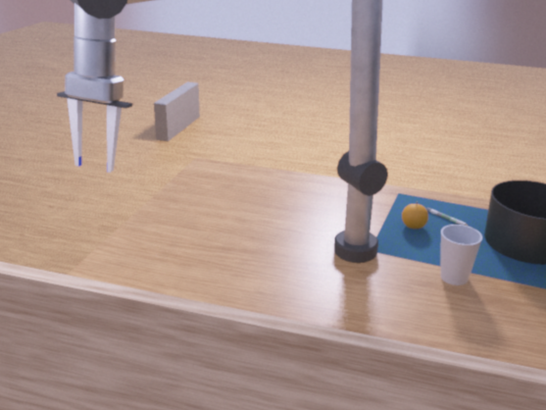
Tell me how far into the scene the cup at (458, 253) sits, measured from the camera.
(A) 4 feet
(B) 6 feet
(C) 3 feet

A

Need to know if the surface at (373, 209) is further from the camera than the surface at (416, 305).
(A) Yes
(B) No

A

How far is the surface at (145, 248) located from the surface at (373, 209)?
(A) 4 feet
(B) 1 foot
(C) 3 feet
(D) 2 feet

D

